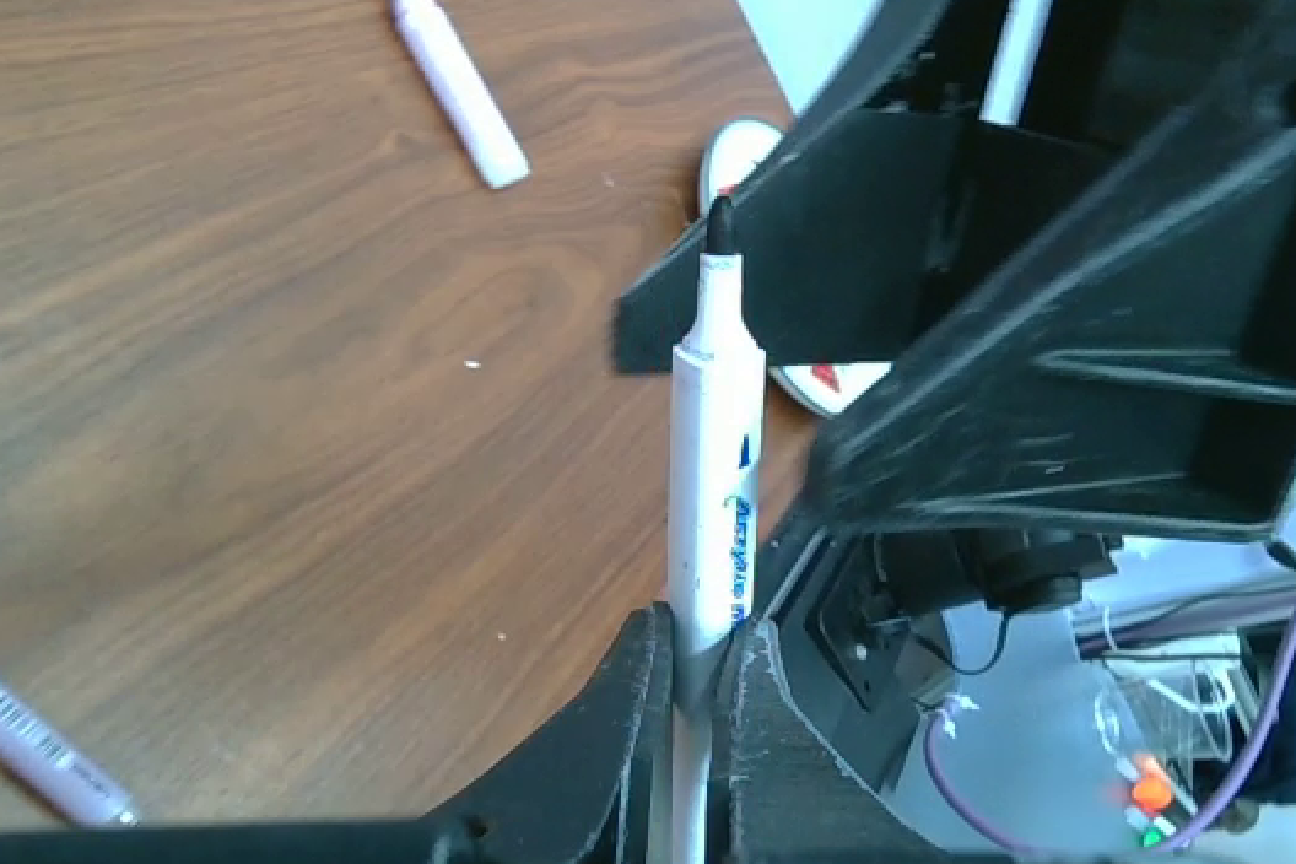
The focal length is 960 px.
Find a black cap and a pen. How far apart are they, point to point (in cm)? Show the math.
Black cap: at (720, 219), depth ≈ 12.6 cm
Pen: at (720, 364), depth ≈ 12.6 cm
Gap across the image ≈ 1.9 cm
Depth gap = 12.6 - 12.6 = 0.0 cm
Distance = √(gap across the image² + depth gap²) = √(1.9² + 0.0²) = 1.9 cm
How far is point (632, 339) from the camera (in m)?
0.162
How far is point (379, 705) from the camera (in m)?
0.312
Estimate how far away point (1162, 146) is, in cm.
12.7
